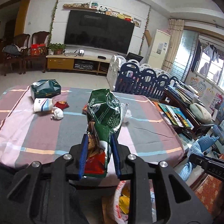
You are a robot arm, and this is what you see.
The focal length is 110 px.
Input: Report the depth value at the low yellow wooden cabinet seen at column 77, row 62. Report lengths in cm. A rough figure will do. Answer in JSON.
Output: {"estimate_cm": 210}
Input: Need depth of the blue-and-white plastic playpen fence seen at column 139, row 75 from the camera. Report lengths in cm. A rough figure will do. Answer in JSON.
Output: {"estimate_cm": 170}
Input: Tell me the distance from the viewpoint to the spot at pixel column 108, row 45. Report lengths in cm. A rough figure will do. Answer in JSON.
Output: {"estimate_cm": 232}
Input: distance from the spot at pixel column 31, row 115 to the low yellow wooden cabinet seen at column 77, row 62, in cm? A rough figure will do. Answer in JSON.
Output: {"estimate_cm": 211}
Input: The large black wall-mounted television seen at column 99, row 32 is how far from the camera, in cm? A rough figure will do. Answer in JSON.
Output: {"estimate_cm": 205}
